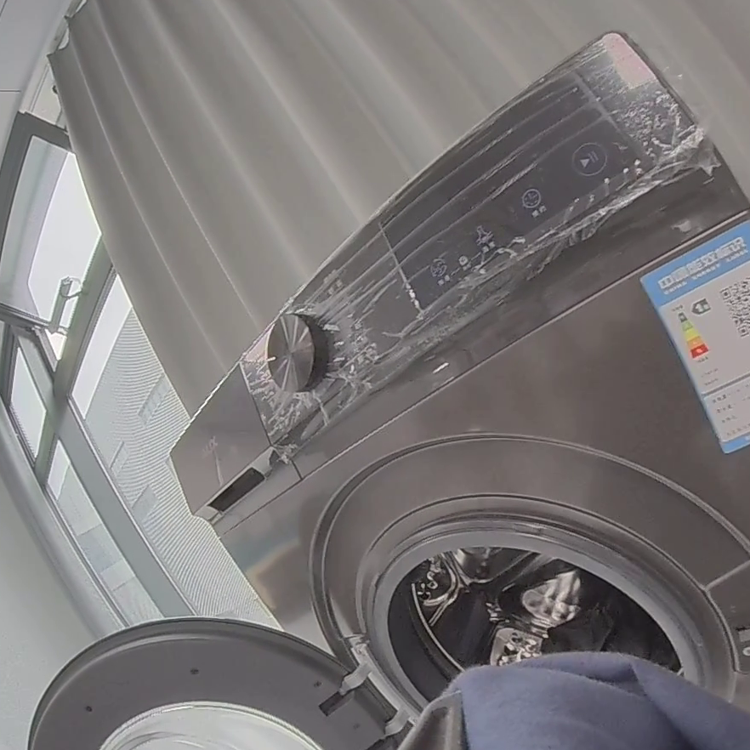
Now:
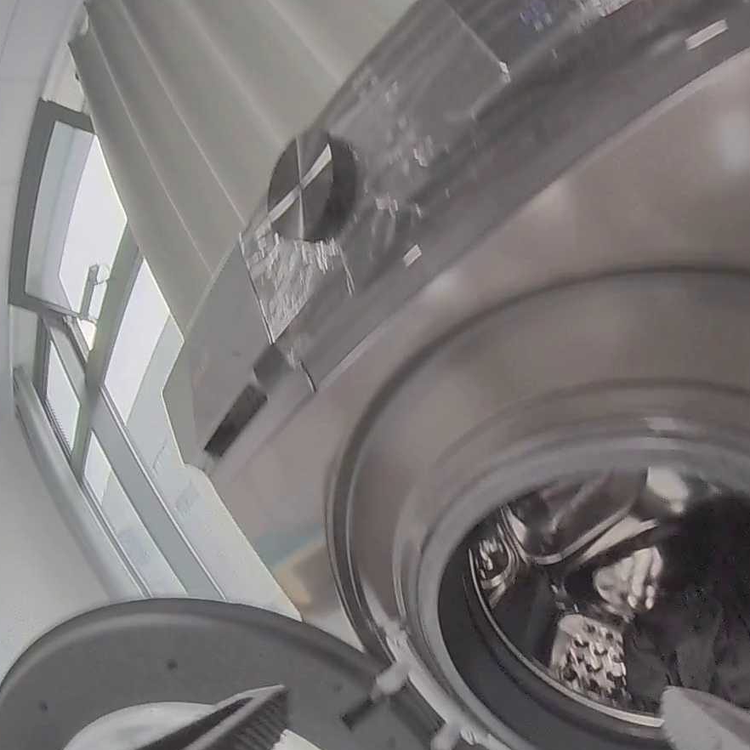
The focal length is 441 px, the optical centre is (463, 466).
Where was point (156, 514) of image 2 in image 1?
[123, 524]
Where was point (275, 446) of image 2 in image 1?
[269, 510]
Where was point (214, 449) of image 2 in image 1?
[218, 505]
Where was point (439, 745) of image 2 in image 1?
[392, 728]
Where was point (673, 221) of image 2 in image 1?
[519, 415]
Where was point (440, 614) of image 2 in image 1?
[390, 630]
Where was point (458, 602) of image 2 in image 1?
[404, 621]
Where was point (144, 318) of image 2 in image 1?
[109, 326]
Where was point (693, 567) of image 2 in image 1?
[598, 589]
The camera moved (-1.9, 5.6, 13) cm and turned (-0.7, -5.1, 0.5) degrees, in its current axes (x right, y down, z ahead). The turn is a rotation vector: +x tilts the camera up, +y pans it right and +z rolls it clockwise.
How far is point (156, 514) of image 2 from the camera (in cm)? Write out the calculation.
Same point in image 1: (123, 524)
Lens distortion: too large to triangulate
Depth ≈ 223.3 cm
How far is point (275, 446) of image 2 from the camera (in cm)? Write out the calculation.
Same point in image 1: (269, 510)
Lens distortion: too large to triangulate
Depth ≈ 31.1 cm
